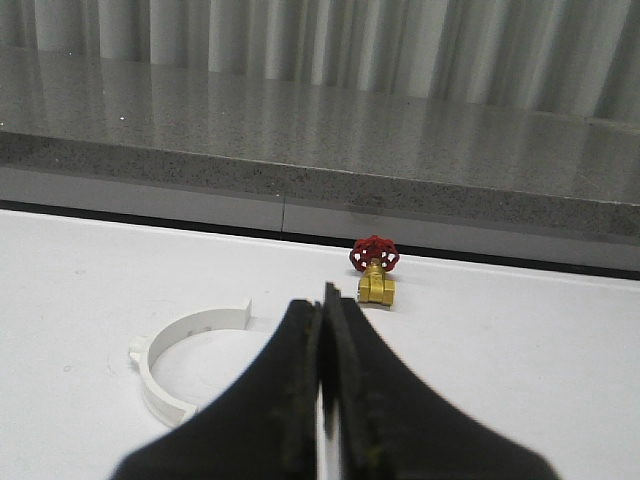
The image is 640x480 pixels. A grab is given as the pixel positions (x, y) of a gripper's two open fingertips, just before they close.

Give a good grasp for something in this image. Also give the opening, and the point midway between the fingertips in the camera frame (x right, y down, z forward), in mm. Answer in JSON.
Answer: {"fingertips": [[337, 253], [409, 271]], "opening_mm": 80, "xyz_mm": [56, 48, 524]}

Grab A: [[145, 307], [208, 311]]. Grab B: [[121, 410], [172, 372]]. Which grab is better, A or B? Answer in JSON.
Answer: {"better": "B", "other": "misses"}

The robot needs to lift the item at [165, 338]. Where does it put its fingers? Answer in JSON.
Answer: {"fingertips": [[141, 329], [208, 343]]}

